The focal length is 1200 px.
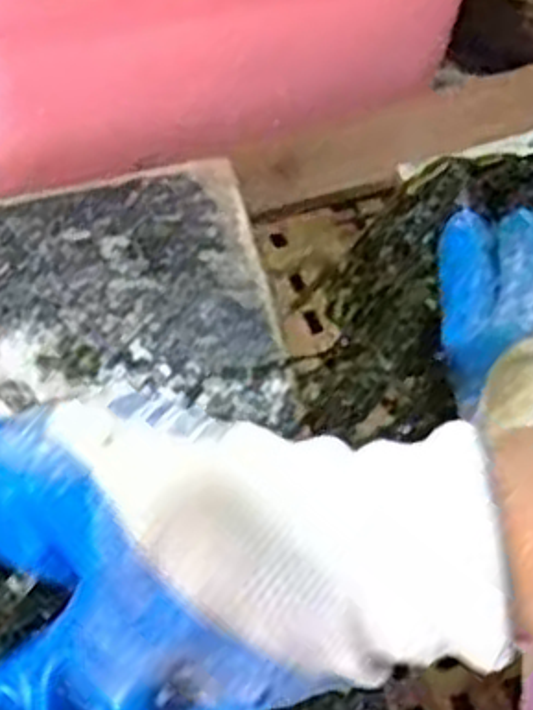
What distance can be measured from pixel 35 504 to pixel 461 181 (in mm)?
253

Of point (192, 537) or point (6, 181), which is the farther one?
point (6, 181)

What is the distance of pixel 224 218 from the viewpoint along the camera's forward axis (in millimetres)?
456

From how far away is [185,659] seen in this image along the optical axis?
0.877 ft

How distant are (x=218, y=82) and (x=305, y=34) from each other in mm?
43

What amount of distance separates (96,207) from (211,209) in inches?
1.74

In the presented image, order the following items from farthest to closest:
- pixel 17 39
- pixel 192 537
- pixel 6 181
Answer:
pixel 6 181
pixel 17 39
pixel 192 537

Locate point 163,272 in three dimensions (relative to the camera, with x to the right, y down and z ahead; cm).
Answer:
(-3.9, -3.1, 44.8)

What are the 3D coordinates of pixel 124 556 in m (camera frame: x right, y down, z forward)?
(-0.032, 0.044, 0.267)

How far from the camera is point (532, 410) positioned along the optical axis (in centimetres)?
39.9

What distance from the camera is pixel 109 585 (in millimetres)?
271

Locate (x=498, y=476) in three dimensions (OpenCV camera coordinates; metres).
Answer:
(0.051, 0.027, 0.272)

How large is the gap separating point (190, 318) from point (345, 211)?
9.5cm

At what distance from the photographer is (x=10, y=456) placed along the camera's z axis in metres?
0.28

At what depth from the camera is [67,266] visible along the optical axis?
446mm

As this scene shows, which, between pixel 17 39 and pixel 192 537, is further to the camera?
pixel 17 39

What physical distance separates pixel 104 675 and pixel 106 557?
0.03 meters

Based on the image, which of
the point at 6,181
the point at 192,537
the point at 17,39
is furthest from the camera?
the point at 6,181

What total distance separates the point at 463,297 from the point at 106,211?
13.9 centimetres

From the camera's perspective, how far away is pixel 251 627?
26.5cm

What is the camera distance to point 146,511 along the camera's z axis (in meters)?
0.27

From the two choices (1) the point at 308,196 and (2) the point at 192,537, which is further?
(1) the point at 308,196

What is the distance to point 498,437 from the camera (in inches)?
11.17
